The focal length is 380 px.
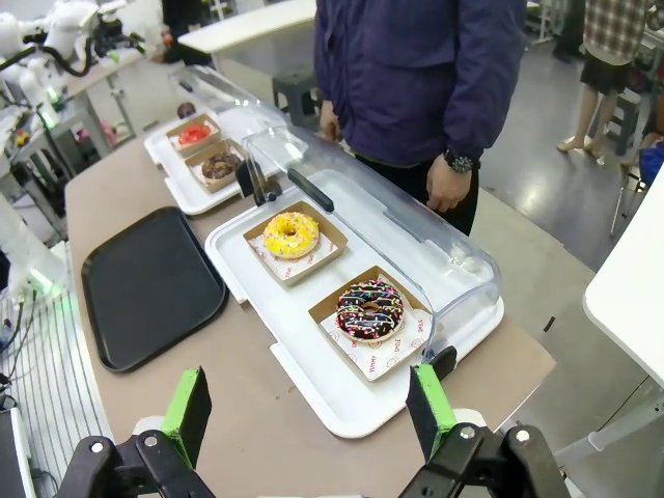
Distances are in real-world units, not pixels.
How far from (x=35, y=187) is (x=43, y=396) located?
6.037 feet

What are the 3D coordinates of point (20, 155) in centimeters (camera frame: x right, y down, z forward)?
(-156.9, -50.9, 136.5)

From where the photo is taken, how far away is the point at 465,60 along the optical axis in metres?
0.50

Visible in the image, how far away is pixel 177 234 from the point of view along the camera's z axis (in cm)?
72.2

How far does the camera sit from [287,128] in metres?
0.66

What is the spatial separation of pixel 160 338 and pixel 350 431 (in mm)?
346

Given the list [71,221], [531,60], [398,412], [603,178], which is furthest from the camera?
[531,60]

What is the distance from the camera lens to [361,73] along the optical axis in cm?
65.0

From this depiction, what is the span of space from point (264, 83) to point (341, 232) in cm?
250.7

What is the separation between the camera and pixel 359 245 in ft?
2.06

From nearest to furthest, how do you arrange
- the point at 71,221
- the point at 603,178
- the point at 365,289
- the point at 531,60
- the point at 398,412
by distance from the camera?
1. the point at 398,412
2. the point at 365,289
3. the point at 71,221
4. the point at 603,178
5. the point at 531,60

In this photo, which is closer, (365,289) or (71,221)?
(365,289)

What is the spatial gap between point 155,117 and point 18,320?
2.88m

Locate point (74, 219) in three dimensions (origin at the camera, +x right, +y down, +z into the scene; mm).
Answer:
(-686, -98, 830)

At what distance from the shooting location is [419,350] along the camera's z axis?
49.1 cm

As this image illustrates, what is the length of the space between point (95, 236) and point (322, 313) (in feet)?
1.99

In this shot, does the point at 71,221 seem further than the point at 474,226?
No

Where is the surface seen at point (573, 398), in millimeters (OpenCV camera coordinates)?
(903, 535, 1136)

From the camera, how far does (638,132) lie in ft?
6.76

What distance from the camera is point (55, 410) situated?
0.62 metres

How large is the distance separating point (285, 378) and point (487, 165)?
2002 mm

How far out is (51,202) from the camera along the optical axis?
215.9 centimetres

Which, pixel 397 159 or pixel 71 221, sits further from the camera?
pixel 71 221
